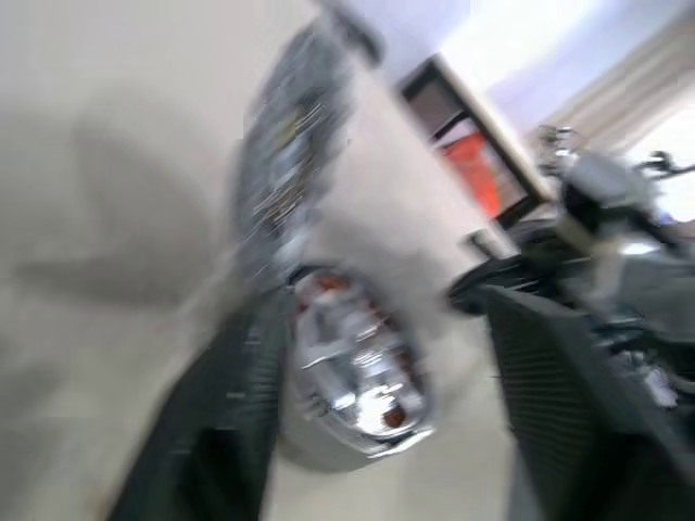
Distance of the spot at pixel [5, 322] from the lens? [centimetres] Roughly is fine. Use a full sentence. Seen from the camera, the spot at pixel [5, 322] lies at a depth of 12 cm.
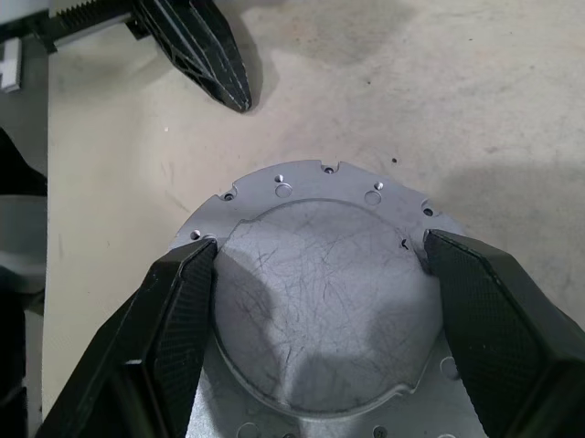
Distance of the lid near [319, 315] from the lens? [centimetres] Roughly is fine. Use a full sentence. Seen from the camera, the lid near [319, 315] lies at a depth of 9 cm.
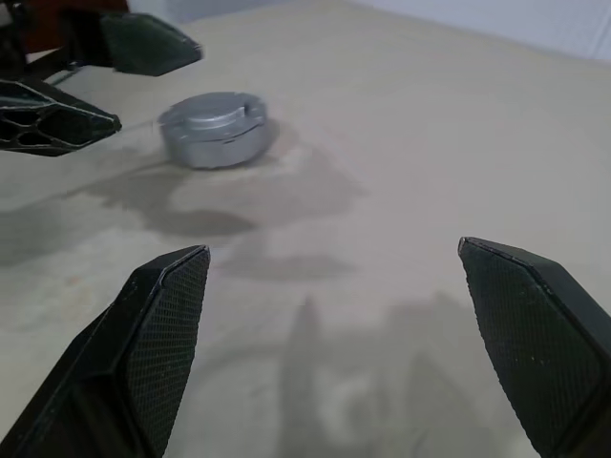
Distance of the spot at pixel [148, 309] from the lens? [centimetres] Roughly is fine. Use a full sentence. Seen from the camera, the spot at pixel [148, 309] lies at a depth of 7 cm.
